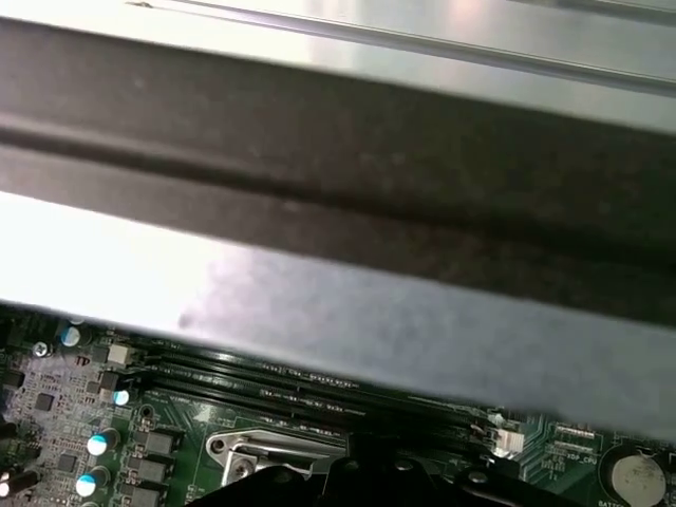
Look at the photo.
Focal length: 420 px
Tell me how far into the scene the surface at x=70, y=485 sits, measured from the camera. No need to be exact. 17 cm
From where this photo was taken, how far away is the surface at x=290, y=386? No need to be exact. 17 cm
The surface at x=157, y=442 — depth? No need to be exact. 16 cm
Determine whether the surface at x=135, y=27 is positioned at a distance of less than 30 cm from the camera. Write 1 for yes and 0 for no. 1
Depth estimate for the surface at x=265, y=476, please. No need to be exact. 10 cm
